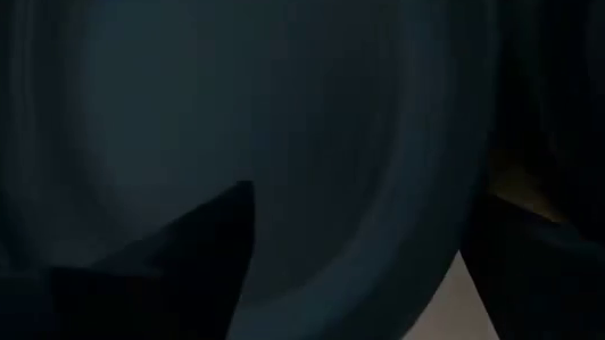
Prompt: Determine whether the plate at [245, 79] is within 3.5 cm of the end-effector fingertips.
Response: no

